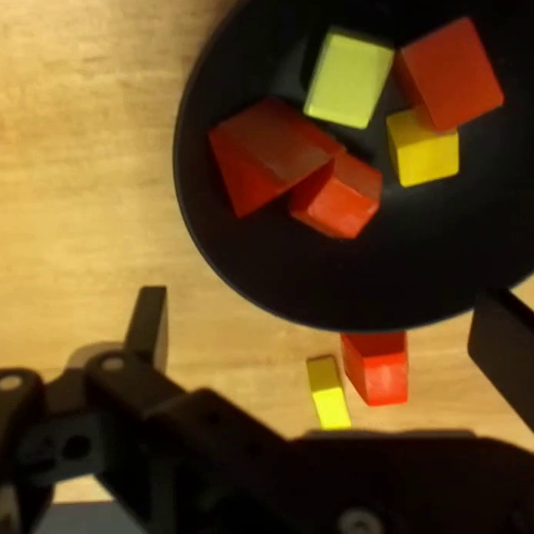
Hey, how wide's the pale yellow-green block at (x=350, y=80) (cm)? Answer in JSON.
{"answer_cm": 3.0}
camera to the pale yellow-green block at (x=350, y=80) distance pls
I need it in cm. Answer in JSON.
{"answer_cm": 23.0}
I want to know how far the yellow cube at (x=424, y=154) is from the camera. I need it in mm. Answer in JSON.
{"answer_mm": 252}
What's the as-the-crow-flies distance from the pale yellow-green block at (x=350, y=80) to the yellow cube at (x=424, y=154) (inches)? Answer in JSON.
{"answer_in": 2.0}
